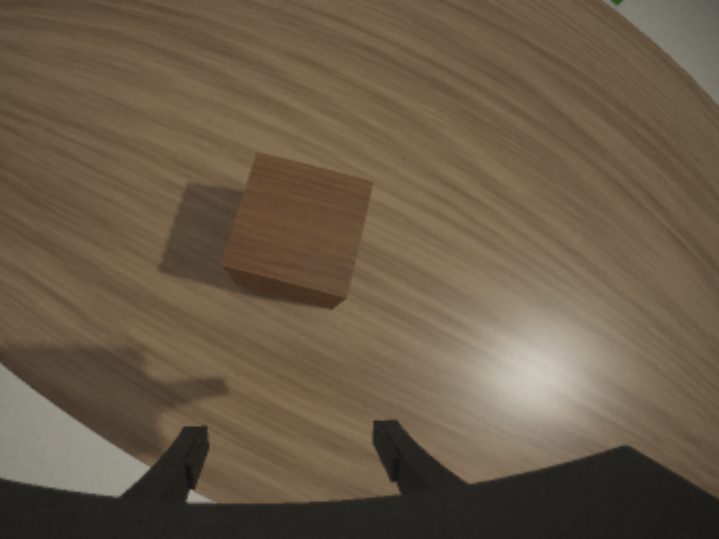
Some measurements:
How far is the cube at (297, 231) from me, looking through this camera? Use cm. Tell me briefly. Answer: The cube at (297, 231) is at a depth of 18.2 cm.
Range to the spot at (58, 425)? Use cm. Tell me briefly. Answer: From the viewpoint of this photo, the spot at (58, 425) is 78.2 cm away.
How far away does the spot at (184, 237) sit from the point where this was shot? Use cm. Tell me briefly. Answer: The distance between the lens and the spot at (184, 237) is 22.8 cm.
